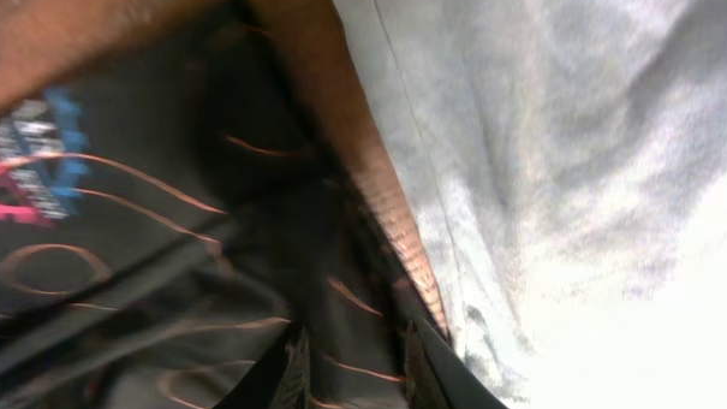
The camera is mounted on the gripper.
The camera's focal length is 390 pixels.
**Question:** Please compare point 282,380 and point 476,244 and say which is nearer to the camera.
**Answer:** Point 282,380, I think.

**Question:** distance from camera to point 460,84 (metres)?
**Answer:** The camera is 0.109 m from point 460,84.

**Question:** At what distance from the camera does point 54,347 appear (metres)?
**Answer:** Somewhere near 0.129 m.

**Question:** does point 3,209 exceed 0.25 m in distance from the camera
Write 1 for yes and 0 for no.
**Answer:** 0

